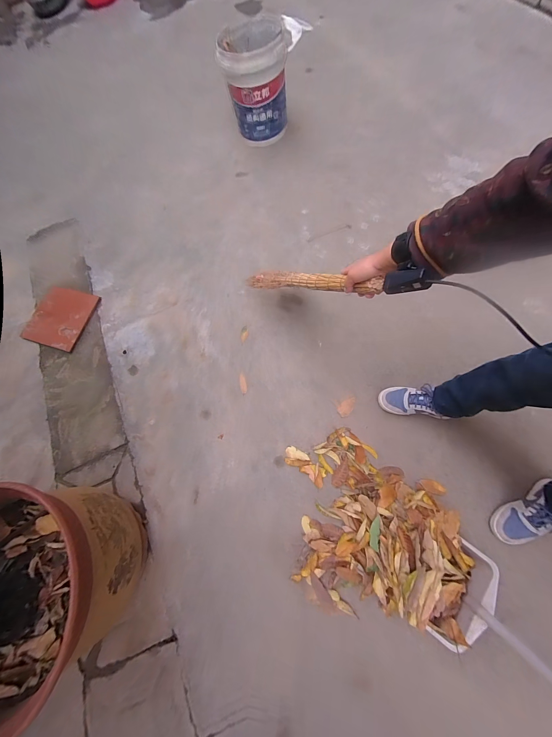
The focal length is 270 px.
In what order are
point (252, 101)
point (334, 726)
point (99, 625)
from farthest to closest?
point (252, 101), point (334, 726), point (99, 625)

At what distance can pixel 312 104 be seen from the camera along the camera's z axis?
146.8 cm

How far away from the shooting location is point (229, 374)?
1.010m

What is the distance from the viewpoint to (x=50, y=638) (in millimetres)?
589

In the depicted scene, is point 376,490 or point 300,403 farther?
point 300,403

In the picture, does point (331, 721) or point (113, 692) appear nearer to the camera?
point (113, 692)

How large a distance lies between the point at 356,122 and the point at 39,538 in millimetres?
2120

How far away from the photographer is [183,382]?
101.4 cm

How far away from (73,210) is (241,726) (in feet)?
7.156

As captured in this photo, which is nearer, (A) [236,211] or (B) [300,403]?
(B) [300,403]

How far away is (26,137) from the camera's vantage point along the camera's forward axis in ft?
5.176

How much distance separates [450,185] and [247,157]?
99.1 centimetres

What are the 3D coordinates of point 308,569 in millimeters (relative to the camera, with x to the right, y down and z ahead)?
(95, 587, 779)

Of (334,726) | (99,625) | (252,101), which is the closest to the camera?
(99,625)

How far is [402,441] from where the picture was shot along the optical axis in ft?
2.864

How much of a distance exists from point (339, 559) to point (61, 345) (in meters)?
1.316

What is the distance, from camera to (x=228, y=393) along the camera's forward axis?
990 mm

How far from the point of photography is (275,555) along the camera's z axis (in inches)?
32.15

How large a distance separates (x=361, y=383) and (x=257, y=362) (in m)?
0.389

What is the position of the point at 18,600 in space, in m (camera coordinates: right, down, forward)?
(-0.564, 0.507, 0.583)

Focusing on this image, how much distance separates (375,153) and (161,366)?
142.5cm

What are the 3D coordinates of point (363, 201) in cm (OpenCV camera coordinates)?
(38.9, -74.0, 118.3)

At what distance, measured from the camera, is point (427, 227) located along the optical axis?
0.380 meters
